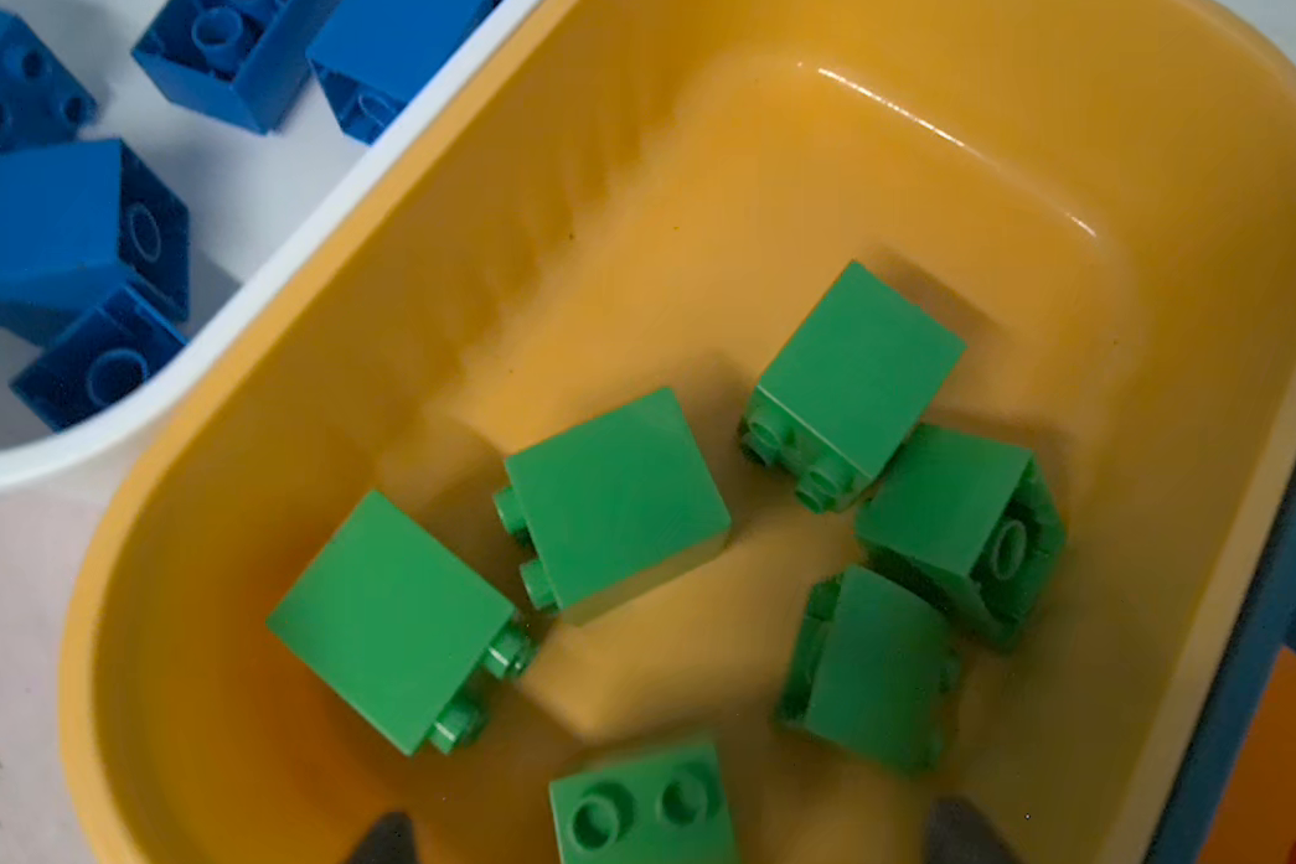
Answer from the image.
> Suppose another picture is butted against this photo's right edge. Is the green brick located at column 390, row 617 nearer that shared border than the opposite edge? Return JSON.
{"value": "no"}
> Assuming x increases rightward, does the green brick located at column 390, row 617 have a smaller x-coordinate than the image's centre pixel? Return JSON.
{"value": "yes"}
